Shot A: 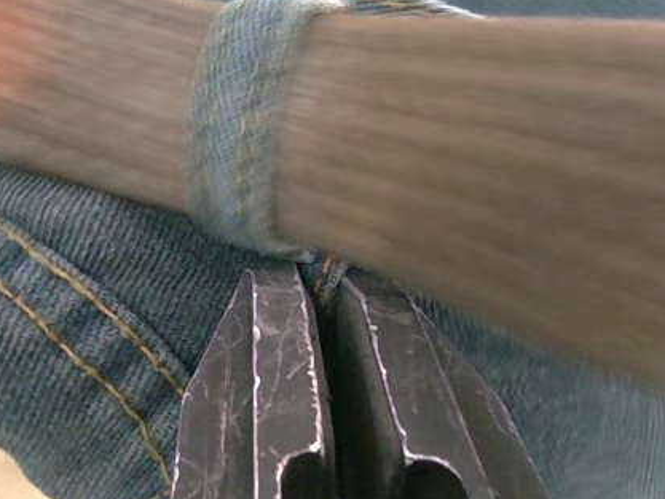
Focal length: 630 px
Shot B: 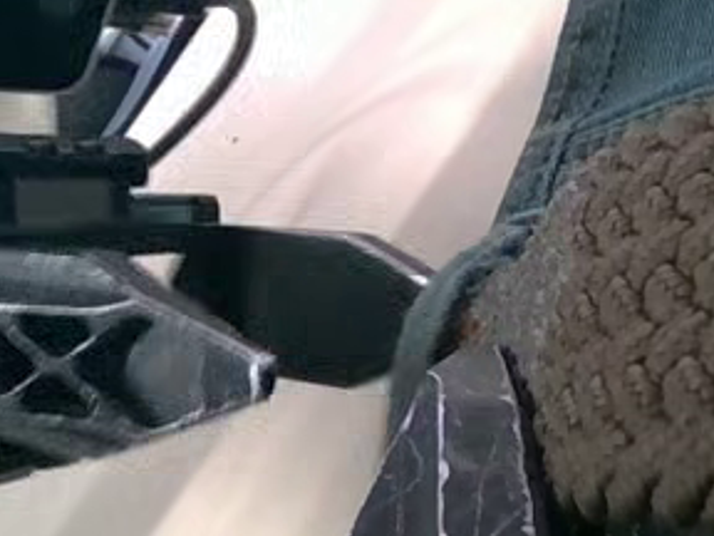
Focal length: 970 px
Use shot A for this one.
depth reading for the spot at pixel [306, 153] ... 81 millimeters.
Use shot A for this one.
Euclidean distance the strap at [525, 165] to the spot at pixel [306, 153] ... 27 millimeters.
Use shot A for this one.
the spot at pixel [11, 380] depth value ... 86 millimeters.
